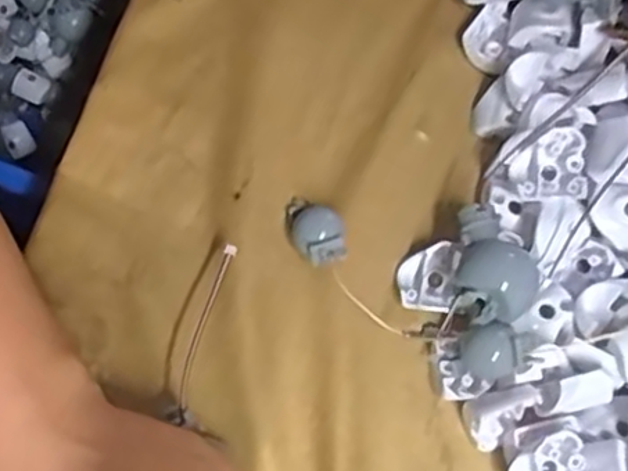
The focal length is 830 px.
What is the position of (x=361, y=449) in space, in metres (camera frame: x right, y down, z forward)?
(0.022, 0.099, 0.376)

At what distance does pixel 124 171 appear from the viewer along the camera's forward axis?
0.42 metres

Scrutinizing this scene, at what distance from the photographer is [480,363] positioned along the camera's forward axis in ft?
1.21

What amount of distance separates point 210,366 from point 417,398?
3.92 inches

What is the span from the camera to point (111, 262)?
39.8cm

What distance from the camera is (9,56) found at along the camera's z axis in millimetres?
779

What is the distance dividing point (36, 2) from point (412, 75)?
0.49m

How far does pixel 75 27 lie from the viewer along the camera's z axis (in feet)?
2.56

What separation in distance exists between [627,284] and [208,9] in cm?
25.2

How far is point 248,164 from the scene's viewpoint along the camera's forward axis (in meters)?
0.42

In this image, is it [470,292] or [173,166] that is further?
[173,166]

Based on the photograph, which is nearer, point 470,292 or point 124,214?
point 470,292

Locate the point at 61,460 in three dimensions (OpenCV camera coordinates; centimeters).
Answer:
(-8.9, 7.9, 27.6)

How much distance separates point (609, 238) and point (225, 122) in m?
0.19

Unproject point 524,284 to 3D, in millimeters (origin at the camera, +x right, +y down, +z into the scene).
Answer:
(90, 22, 367)

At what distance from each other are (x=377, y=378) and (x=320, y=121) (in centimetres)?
13.7

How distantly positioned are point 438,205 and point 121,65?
0.589 feet

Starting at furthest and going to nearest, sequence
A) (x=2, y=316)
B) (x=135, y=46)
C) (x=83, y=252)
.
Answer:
(x=135, y=46) > (x=83, y=252) > (x=2, y=316)

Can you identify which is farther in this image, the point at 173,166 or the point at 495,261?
the point at 173,166

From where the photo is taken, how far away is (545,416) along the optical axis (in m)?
0.38

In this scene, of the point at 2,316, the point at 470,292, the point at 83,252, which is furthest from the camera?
the point at 83,252

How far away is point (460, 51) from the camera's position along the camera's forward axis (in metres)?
0.45

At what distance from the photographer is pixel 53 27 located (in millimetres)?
789
